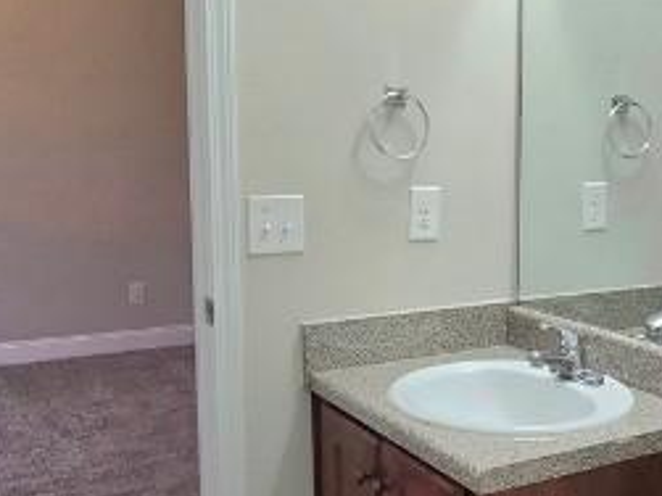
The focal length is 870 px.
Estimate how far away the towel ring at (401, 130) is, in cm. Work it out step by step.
Opposite edges: (397, 85), (397, 165)
Actual span: about 17.8 cm
Span in pixels = 165 - 85 = 80 px
Depth = focal length * actual span / span in pixels = 870 * 17.8 / 80 = 193.6 cm
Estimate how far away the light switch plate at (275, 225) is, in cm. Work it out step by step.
Opposite edges: (275, 194), (275, 257)
Actual span: about 13.2 cm
Span in pixels = 257 - 194 = 63 px
Depth = focal length * actual span / span in pixels = 870 * 13.2 / 63 = 182.3 cm
